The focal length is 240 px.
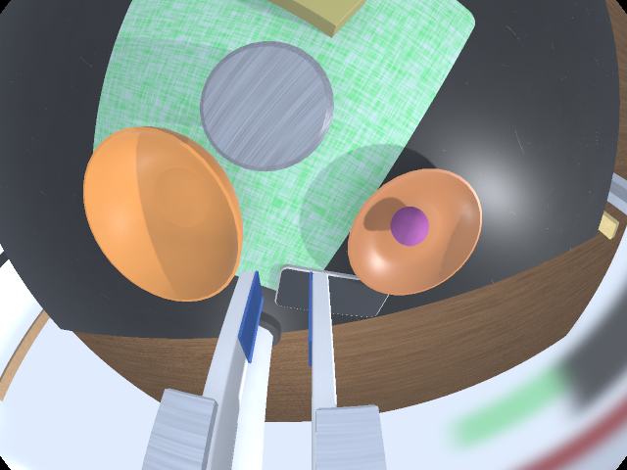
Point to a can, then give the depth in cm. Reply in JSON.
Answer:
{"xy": [266, 106], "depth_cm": 10.8}

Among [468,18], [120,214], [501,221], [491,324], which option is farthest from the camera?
[491,324]

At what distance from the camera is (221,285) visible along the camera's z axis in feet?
0.73

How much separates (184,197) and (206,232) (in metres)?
0.05

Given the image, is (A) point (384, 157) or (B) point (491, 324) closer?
(A) point (384, 157)

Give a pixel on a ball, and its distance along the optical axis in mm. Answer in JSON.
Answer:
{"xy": [409, 226], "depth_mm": 223}

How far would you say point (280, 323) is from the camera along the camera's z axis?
368 mm

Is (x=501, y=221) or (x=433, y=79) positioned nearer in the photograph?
(x=433, y=79)

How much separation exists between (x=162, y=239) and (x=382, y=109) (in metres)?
0.30

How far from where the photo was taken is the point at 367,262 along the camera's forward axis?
0.28 meters

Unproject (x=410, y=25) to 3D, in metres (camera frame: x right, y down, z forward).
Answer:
(0.094, -0.202, 0.154)

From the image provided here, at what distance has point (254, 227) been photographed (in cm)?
27.2

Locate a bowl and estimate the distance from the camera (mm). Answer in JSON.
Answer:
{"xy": [164, 212], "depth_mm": 255}

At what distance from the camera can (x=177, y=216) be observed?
25.8 centimetres

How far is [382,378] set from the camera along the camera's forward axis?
2340mm

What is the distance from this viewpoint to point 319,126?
0.11 meters

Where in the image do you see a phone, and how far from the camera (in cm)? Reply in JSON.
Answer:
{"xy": [341, 292], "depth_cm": 31.7}

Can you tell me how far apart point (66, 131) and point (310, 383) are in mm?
2850

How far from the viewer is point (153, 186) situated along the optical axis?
236mm

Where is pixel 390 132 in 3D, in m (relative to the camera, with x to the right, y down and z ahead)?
(0.077, -0.102, 0.215)

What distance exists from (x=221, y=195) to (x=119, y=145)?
0.12 meters
